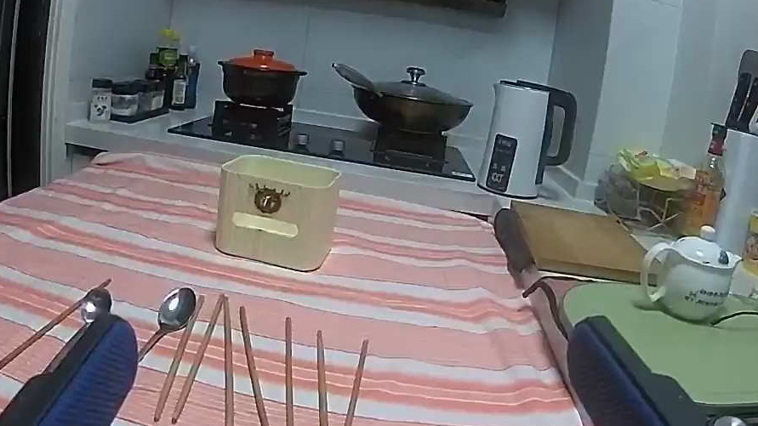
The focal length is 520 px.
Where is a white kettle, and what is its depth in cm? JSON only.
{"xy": [517, 155], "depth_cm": 106.7}
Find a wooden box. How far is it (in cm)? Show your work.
Position in the image: (276, 209)
Opposite edges: (218, 202), (333, 221)
Size in pixels = √((333 - 218)² + (221 - 202)²) = 117 px
Actual size ≈ 16.7 cm
Distance = focal length · actual size / size in pixels = 520 · 16.7 / 117 = 74.2 cm
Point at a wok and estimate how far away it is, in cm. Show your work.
Position in the image: (399, 105)
Opposite edges: (354, 97), (470, 103)
Size in pixels = √((470 - 354)² + (103 - 97)²) = 116 px
Actual size ≈ 30.0 cm
Distance = focal length · actual size / size in pixels = 520 · 30.0 / 116 = 134.5 cm
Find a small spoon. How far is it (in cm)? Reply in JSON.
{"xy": [177, 309], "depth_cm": 53.7}
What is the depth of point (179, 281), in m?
0.64
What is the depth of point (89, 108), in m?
1.25
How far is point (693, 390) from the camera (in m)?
0.37
